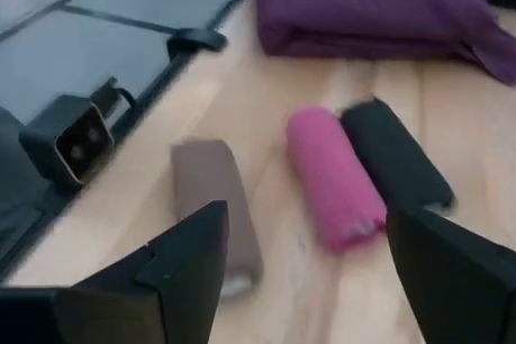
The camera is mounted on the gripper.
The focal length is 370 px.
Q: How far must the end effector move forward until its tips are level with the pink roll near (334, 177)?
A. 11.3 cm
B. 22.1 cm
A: A
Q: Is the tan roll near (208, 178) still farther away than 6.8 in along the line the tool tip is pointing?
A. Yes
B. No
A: B
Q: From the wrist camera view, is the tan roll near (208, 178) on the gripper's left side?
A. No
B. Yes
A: B
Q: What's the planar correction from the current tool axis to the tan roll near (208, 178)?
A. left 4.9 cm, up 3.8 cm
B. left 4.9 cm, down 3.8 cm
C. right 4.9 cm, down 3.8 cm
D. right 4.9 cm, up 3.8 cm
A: B
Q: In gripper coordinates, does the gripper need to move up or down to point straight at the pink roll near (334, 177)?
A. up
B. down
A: B
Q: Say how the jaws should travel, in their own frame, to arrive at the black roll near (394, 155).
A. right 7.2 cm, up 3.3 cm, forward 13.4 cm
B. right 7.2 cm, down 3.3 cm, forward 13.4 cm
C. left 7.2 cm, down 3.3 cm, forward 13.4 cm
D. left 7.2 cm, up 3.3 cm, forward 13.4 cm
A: B
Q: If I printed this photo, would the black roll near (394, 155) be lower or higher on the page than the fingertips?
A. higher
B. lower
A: A
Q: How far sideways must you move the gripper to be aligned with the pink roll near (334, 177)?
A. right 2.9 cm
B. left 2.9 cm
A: A
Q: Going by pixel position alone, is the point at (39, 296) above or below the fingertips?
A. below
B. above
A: A
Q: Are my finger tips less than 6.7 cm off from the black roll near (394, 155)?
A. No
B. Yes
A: A
